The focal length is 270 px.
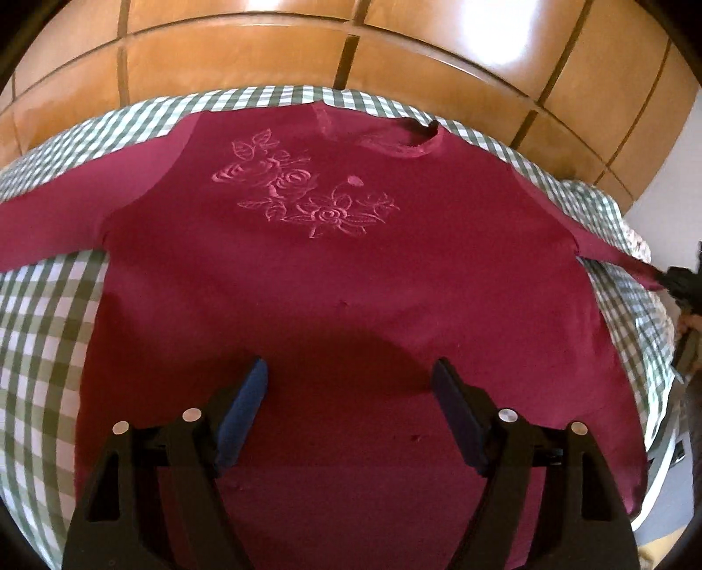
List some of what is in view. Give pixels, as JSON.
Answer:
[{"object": "checked cloth", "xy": [39, 333]}]

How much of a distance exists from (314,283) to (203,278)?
0.063 m

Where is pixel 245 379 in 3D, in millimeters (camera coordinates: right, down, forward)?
(-39, 32, 92)

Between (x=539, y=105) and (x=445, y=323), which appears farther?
(x=539, y=105)

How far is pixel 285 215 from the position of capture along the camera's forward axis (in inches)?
6.43

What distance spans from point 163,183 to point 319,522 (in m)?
0.242

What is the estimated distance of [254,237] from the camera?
15.1 cm

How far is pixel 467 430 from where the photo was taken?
0.251 ft

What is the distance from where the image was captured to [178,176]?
16.8 centimetres

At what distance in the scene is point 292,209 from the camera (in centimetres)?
16.7

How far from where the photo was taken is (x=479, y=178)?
0.784 feet

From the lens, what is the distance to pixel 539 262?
20.2 centimetres

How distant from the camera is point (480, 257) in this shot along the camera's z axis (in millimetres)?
186

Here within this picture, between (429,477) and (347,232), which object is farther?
(347,232)

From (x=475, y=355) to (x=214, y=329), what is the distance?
0.143 m

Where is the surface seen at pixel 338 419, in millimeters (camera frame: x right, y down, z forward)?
(-6, 57, 112)

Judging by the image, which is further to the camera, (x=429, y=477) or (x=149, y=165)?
(x=149, y=165)

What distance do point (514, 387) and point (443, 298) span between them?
2.92 inches
